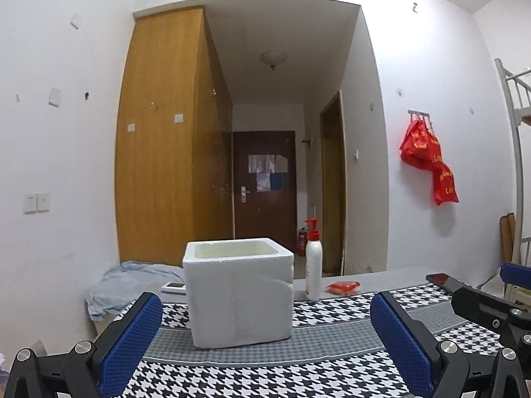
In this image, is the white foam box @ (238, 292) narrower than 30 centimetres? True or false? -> true
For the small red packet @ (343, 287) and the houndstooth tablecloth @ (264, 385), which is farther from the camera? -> The more distant is the small red packet.
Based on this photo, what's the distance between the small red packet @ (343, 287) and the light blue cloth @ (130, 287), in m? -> Somewhere around 1.192 metres.
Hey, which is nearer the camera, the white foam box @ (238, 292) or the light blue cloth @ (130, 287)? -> The white foam box, it seems.
